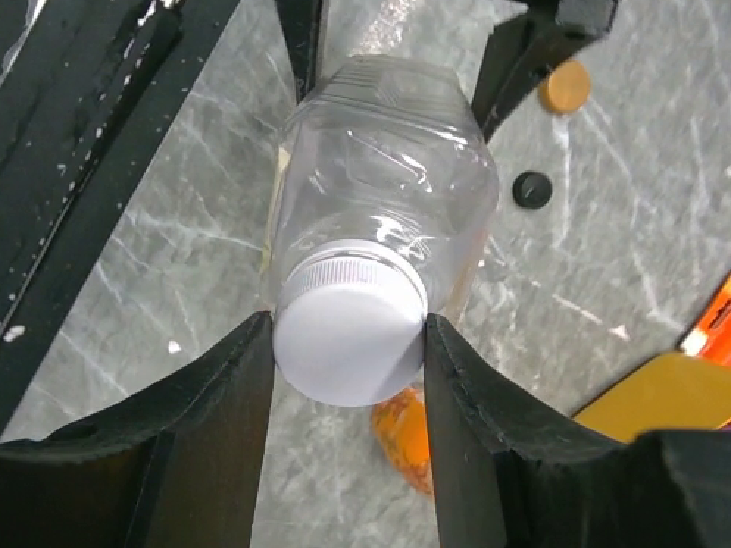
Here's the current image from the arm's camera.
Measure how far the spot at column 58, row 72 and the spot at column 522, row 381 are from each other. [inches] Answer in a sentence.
In the real scene, the spot at column 58, row 72 and the spot at column 522, row 381 are separated by 16.7 inches, point to point.
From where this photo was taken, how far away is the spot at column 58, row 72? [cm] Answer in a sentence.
From where the picture was taken, the spot at column 58, row 72 is about 35.4 centimeters away.
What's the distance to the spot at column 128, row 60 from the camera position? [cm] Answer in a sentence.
Looking through the camera, the spot at column 128, row 60 is about 36.4 centimeters away.
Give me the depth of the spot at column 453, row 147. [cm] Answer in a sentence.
Measured from the camera, the spot at column 453, row 147 is 16.9 centimeters away.
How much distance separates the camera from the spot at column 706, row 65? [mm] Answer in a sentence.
In camera coordinates, the spot at column 706, row 65 has a depth of 487 millimeters.
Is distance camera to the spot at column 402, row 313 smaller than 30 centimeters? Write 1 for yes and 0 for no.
1
